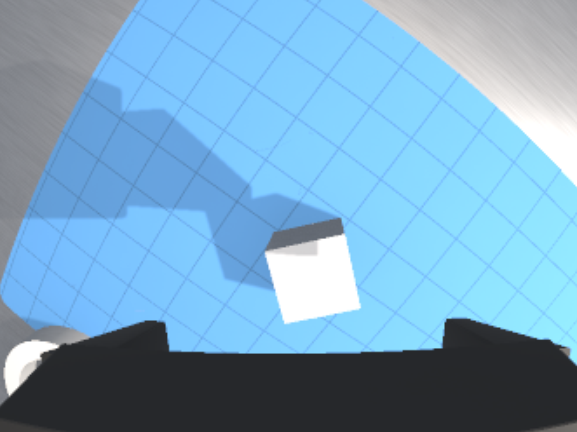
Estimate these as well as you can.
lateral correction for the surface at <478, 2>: Right.
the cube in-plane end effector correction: 0.004 m to the right, 0.005 m up.
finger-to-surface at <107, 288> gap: 0.164 m.
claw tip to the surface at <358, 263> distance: 0.101 m.
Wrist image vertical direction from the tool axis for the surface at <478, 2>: Up.
